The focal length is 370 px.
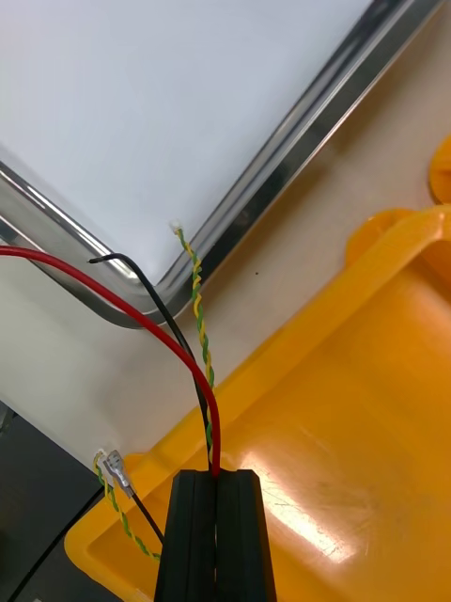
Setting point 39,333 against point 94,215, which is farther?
point 39,333

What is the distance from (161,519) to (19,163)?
281 millimetres

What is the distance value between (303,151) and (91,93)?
0.127 m

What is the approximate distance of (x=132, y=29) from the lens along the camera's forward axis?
0.647ft

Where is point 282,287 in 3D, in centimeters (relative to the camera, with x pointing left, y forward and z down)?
(-4.1, 23.5, -0.8)

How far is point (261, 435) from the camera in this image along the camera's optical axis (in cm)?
26.7

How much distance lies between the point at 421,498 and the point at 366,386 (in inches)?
3.98

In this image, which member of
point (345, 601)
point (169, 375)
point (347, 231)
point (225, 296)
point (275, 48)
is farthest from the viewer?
point (345, 601)

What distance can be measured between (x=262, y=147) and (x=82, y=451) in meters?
0.266

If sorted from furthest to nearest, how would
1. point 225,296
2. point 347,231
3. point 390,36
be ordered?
point 225,296
point 347,231
point 390,36

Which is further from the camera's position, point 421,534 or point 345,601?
point 345,601

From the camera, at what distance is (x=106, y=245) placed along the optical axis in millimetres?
238

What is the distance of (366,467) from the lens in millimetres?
263

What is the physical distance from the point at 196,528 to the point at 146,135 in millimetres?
199

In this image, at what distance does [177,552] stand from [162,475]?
14.2cm

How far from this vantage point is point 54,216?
0.767ft

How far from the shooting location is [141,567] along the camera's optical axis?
0.848 feet

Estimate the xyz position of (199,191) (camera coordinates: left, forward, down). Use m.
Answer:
(0.011, 0.219, -0.065)

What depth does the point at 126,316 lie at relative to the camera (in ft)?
0.726

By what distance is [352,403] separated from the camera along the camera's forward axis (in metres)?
0.249

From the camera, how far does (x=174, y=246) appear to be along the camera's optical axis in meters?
0.232

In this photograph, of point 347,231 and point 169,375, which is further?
point 169,375

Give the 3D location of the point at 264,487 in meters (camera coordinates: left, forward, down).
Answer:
(-0.036, 0.281, 0.142)
